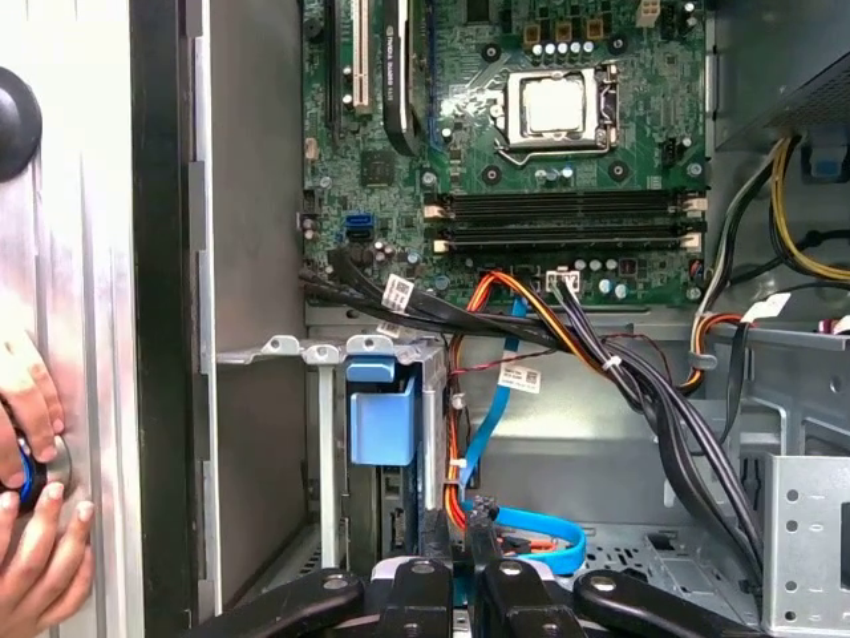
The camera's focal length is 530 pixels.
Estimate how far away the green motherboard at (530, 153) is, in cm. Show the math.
Real size: about 24.0 cm
Edge pixels: (304, 153), (704, 153)
Size in the image = 704 - 304 = 400 px
Distance = focal length * real size / size in the image = 530 * 24.0 / 400 = 31.8 cm
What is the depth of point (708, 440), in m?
0.233
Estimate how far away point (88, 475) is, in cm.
38.6
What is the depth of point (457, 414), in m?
0.273
